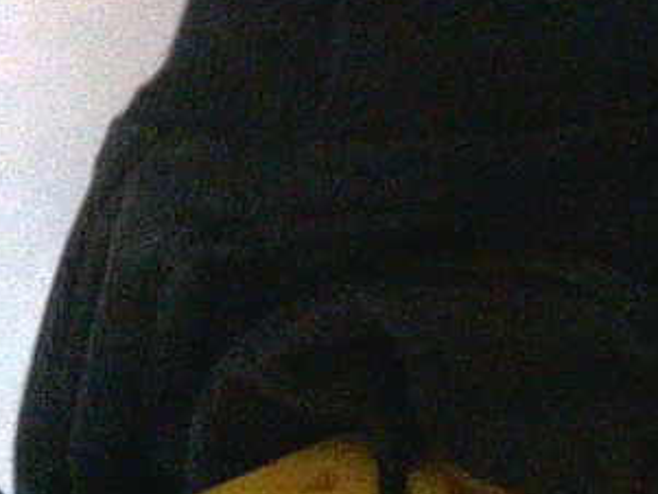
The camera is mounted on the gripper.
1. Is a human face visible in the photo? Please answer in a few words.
No, none is visible.
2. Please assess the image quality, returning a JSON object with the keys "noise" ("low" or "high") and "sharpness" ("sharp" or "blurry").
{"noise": "high", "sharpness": "blurry"}
3. What's the depth to the spot at pixel 342,359?
0.087 m
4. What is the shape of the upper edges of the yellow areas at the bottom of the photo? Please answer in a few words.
Curved and rounded
